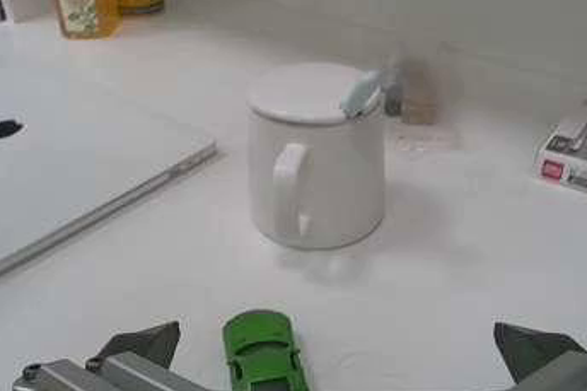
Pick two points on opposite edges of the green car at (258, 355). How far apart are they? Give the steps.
True size ≈ 3.5 cm
Edges: (228, 362), (297, 348)
Size in the image = sqrt((297 - 228)^2 + (362 - 348)^2) = 70 px
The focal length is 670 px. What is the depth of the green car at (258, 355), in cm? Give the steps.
Distance = focal length * true size / size in the image = 670 * 3.5 / 70 = 33.5 cm
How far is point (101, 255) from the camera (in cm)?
43.3
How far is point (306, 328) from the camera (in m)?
0.377
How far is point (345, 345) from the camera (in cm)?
36.6
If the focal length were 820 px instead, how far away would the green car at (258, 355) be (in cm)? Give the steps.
Distance = focal length * true size / size in the image = 820 * 3.5 / 70 = 41.0 cm
